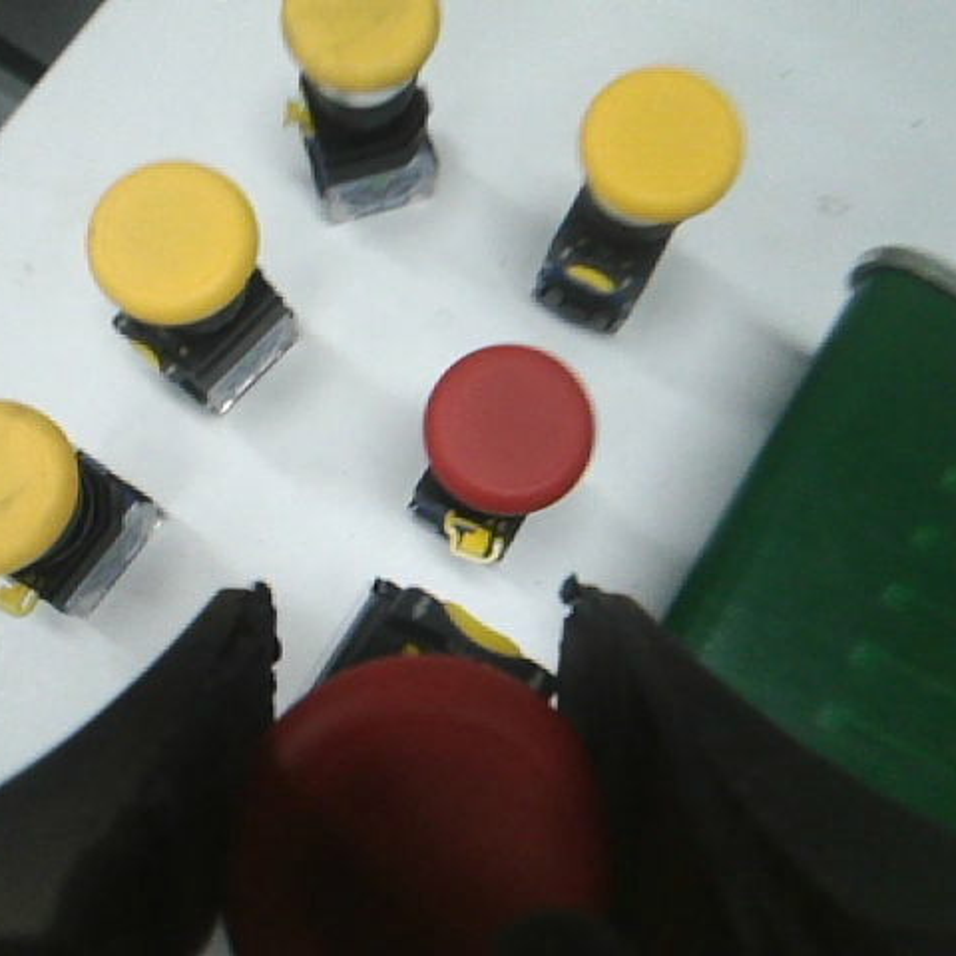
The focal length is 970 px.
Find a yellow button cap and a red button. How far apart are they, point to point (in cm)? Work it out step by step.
Yellow button cap: pixel (660, 128), depth ≈ 22.9 cm
Red button: pixel (508, 427), depth ≈ 21.3 cm
Difference across the image ≈ 7.9 cm
Depth difference = 22.9 - 21.3 = 1.6 cm
Total distance = sqrt(difference across the image^2 + depth difference^2) = sqrt(7.9^2 + 1.6^2) = 8.1 cm
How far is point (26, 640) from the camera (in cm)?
27.2
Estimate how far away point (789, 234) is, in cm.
30.7
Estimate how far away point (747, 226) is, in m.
0.307
